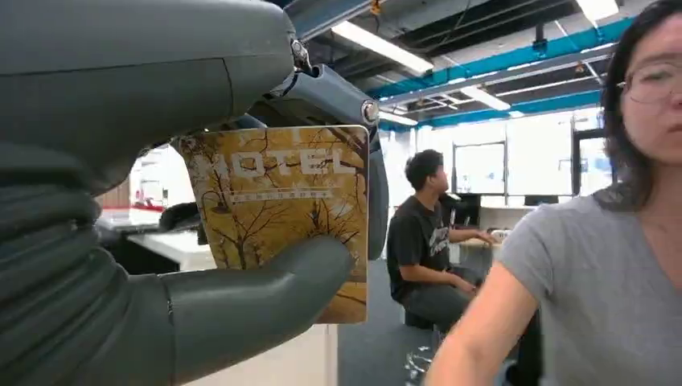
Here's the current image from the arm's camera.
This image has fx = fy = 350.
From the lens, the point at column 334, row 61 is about 4.11 m away.
